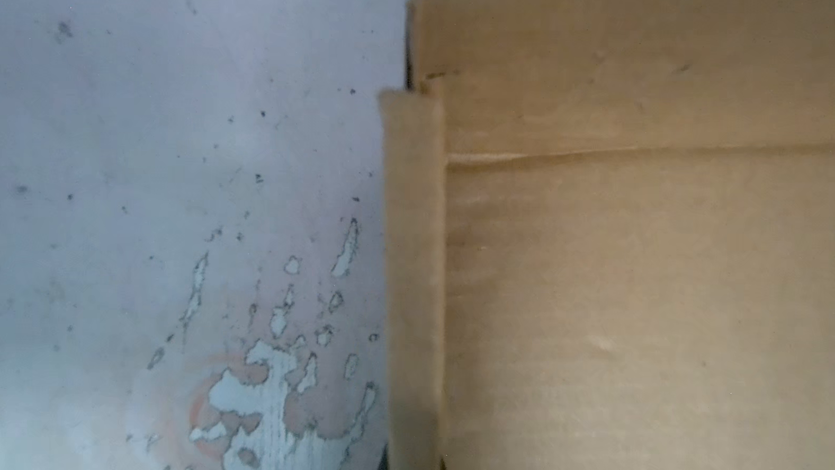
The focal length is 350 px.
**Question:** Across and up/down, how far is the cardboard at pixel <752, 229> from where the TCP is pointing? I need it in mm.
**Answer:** Right by 95 mm; up by 47 mm.

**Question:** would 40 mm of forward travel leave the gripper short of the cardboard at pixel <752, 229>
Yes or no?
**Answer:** No.

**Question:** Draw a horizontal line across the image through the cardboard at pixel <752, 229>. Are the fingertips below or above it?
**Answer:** Below.

